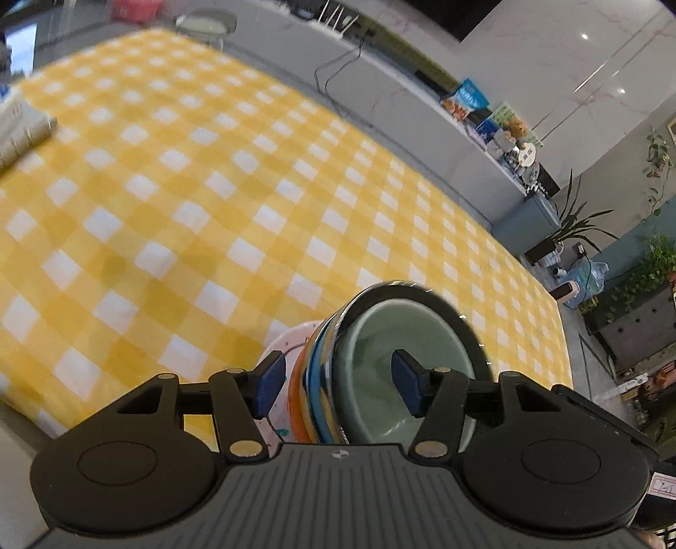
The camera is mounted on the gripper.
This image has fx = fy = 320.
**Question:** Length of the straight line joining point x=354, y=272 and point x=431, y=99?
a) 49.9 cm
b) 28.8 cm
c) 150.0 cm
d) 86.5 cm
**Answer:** c)

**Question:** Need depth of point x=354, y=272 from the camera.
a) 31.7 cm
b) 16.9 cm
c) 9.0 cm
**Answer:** a)

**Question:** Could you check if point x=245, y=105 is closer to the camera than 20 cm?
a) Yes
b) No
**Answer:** b)

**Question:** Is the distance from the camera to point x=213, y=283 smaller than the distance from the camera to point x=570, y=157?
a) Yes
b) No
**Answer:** a)

